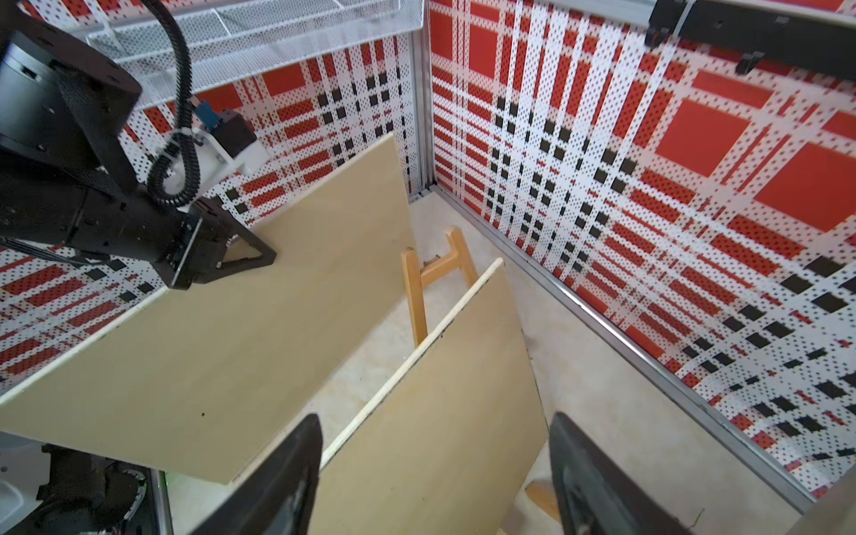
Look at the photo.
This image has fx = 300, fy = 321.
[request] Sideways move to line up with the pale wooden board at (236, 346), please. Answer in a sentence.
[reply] Relative to the jaws, the side-to-side position of the pale wooden board at (236, 346) is 0.240m to the left.
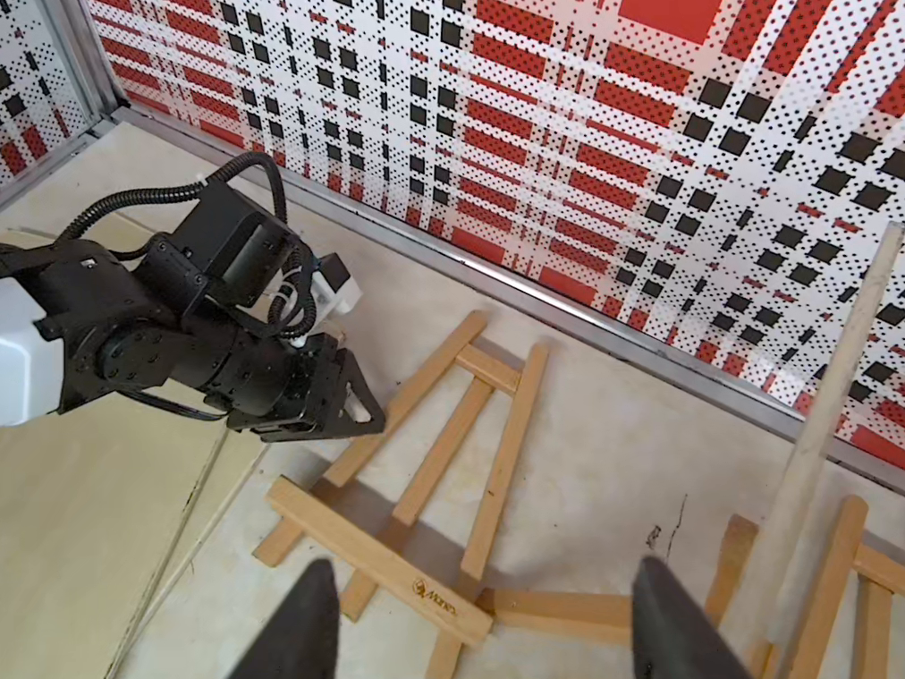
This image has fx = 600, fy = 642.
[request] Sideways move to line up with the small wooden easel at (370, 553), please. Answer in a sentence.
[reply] Relative to the jaws, the side-to-side position of the small wooden easel at (370, 553) is 0.079m to the left.
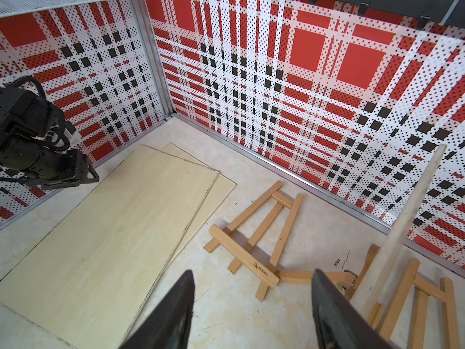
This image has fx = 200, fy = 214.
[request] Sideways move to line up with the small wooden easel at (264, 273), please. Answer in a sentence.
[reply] Relative to the jaws, the side-to-side position of the small wooden easel at (264, 273) is 0.029m to the right.
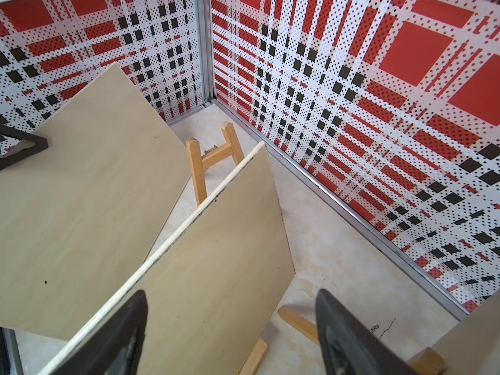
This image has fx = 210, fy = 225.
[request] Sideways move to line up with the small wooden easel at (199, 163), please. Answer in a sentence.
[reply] Relative to the jaws, the side-to-side position of the small wooden easel at (199, 163) is 0.052m to the left.
